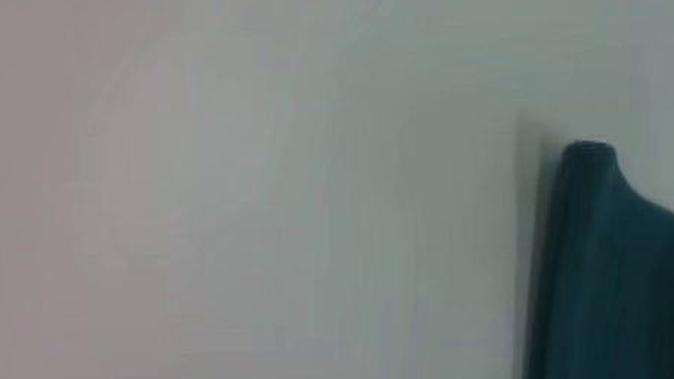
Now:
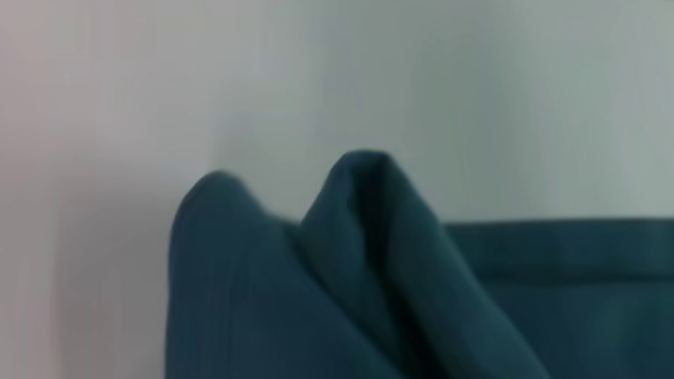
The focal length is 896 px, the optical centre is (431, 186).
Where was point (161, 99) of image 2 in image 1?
[593, 63]
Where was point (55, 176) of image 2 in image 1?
[490, 85]
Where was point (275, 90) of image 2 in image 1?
out of view
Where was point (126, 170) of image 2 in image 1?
[551, 115]
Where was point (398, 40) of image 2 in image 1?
out of view
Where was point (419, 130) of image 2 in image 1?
out of view
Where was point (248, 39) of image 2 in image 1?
out of view
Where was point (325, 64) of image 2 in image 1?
out of view
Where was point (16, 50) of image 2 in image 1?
out of view
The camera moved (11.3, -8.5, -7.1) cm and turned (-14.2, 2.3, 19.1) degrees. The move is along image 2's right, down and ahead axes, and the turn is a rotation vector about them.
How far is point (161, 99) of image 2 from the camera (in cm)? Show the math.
In image 1: (593, 63)
Lens distortion: small
Without the rotation = (593, 63) rotated by (14.2, -2.3, -19.1) degrees = (476, -216)
Disparity in x = 476 - 161 = 315 px
Pixels from centre = 476 - 431 = 45 px
Depth = (focal length × move right - pixels from centre × move ahead) / disparity = (896 × 11.3 - 45 × (-7.1)) / 315 = (10124.8 - (-319.5)) / 315 = 10444.3 / 315 = 33.2 cm
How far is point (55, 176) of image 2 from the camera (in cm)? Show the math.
In image 1: (490, 85)
Lens distortion: small
Without the rotation = (490, 85) rotated by (14.2, -2.3, -19.1) degrees = (380, -156)
Disparity in y = -156 - 176 = -332 px
Pixels from centre = -156 - 186 = -342 px
Depth = (focal length × move down - pixels from centre × move ahead) / disparity = (896 × (-8.5) - (-342) × (-7.1)) / (-332) = (-7616 - 2428.2) / (-332) = -10044.2 / (-332) = 30.3 cm
